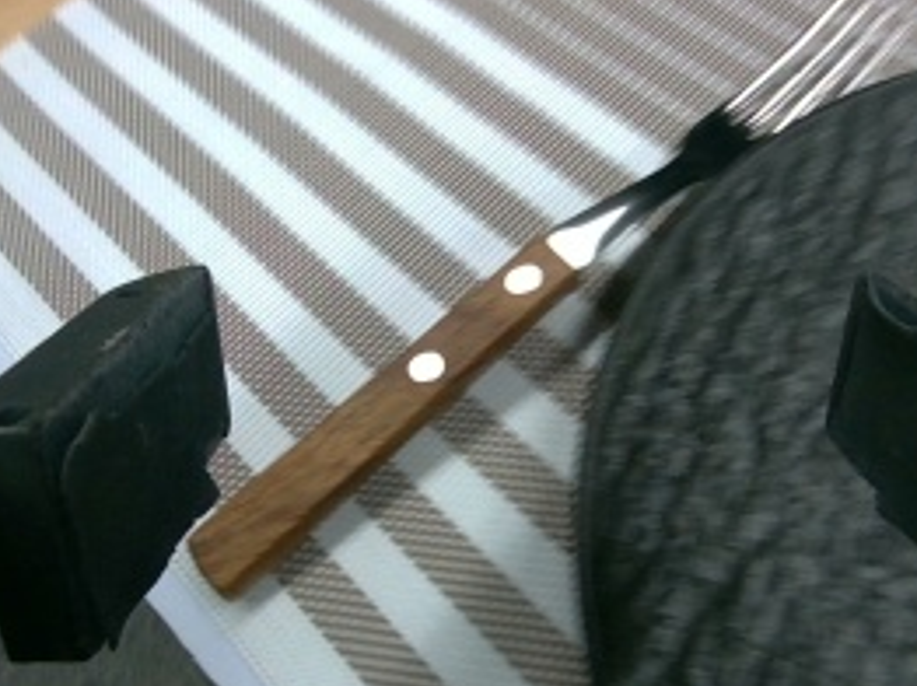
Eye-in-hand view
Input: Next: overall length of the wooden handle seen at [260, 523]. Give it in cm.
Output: around 9.9 centimeters
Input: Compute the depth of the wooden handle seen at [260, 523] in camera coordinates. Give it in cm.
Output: Somewhere near 15.3 centimeters.
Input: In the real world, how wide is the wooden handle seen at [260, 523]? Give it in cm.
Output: Close to 1.4 centimeters.
